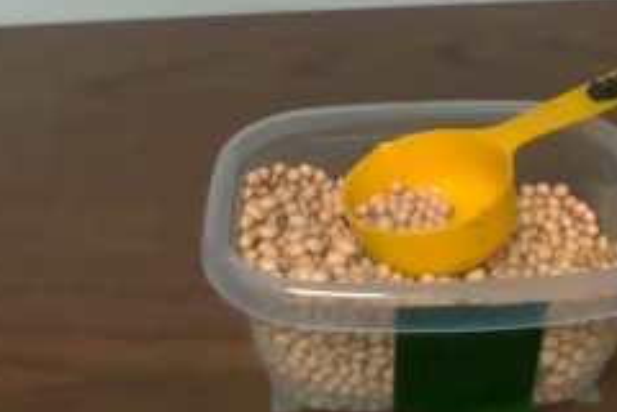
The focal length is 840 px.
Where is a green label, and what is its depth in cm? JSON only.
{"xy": [469, 364], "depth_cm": 27.3}
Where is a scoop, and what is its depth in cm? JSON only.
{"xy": [456, 158], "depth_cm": 31.0}
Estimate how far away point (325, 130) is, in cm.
34.1
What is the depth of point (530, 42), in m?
0.556
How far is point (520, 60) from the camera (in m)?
0.534
